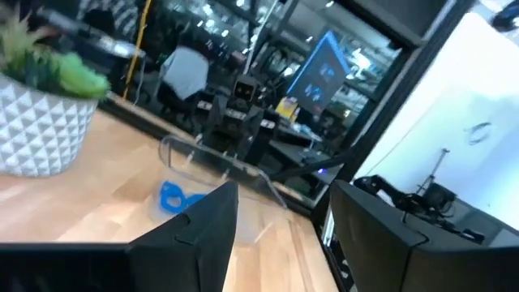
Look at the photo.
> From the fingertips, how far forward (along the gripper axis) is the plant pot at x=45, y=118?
Depth-wise, along the approach, the plant pot at x=45, y=118 lies in front of the fingers by 24.2 cm.
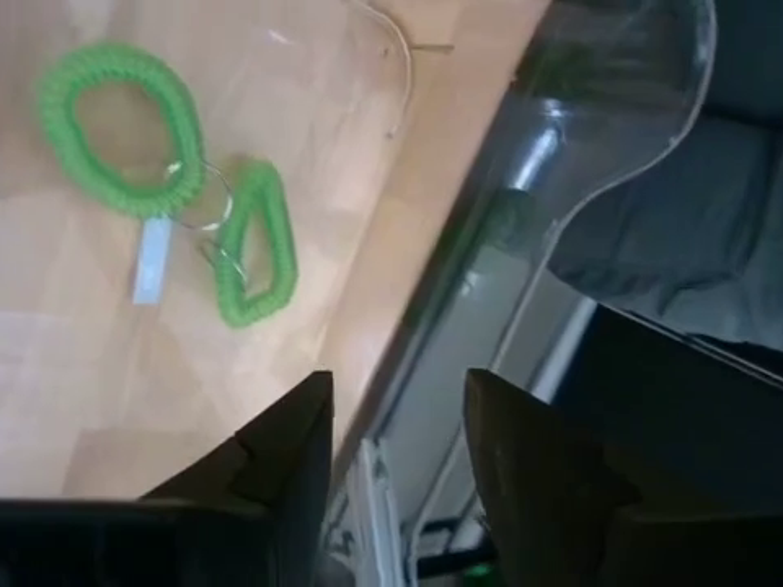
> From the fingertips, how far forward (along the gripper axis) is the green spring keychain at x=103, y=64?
Depth-wise, along the approach, the green spring keychain at x=103, y=64 lies in front of the fingers by 7.4 cm.
